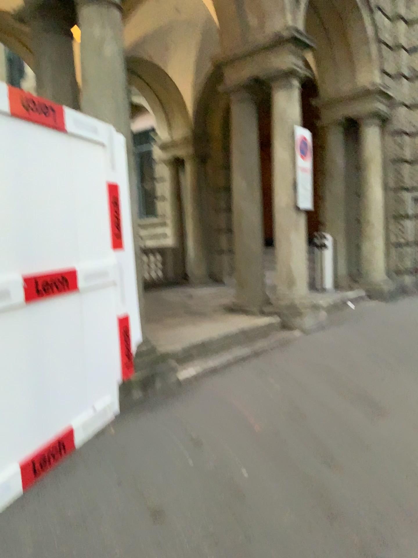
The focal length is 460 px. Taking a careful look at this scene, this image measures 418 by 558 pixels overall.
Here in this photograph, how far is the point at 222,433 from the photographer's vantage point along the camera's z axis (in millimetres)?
3139

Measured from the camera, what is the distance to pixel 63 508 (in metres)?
2.33

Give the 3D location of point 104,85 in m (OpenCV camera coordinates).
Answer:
(-0.84, -1.53, 3.77)

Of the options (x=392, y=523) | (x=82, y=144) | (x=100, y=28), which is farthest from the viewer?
(x=100, y=28)

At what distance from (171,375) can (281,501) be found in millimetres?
1877

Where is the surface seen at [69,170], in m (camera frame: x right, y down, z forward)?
(-0.86, -0.64, 2.88)

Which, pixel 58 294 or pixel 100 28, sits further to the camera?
pixel 100 28

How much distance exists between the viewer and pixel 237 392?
3.96 m

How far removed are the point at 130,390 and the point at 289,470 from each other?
1515mm

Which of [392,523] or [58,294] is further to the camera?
[58,294]

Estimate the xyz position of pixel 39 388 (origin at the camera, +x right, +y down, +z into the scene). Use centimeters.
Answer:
(-94, 64, 259)

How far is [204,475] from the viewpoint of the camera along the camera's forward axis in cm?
260

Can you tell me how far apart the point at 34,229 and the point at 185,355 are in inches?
95.1

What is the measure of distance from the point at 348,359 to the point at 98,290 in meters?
2.84

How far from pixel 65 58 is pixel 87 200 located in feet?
6.15

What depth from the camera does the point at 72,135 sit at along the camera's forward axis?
9.44 ft

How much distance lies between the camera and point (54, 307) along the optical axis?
271cm

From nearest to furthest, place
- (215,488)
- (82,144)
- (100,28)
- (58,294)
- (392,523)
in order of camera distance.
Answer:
(392,523)
(215,488)
(58,294)
(82,144)
(100,28)

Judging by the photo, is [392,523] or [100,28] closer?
[392,523]

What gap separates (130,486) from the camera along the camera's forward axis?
2516 millimetres

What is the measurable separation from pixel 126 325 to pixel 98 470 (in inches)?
43.8

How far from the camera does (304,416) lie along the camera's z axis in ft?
11.2

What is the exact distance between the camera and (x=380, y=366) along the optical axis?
4.57m
